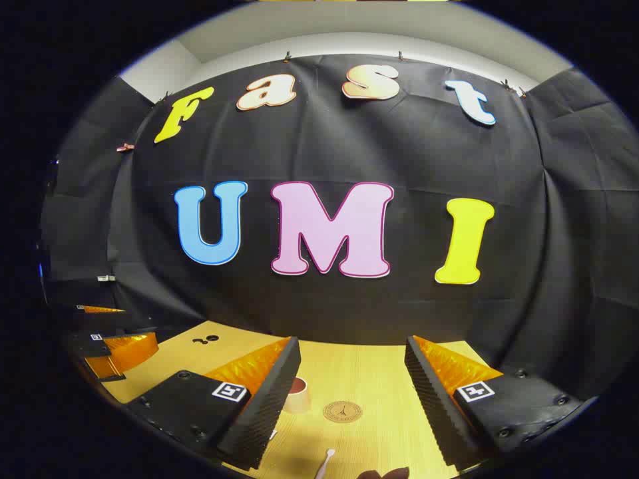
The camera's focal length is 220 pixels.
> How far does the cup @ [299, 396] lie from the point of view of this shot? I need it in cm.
30.5
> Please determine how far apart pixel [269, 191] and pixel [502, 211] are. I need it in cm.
74.7
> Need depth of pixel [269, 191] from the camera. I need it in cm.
62.1
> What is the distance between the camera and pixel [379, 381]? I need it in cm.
43.4
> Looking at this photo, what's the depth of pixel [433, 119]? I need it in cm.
51.9
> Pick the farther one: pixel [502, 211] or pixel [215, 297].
pixel [215, 297]
